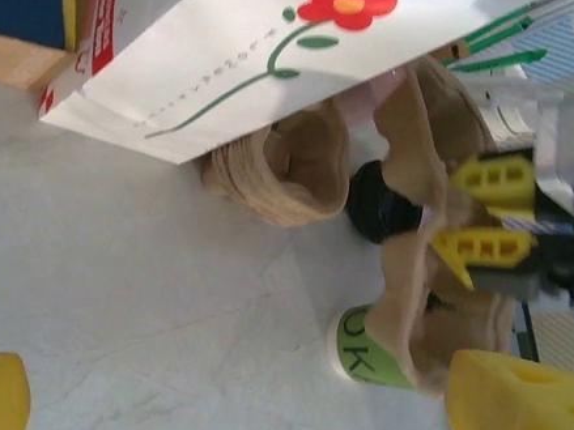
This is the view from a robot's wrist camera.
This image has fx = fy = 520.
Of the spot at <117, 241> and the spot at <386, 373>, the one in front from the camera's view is the spot at <117, 241>.
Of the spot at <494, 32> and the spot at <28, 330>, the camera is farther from the spot at <494, 32>.
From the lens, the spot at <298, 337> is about 45 cm away.
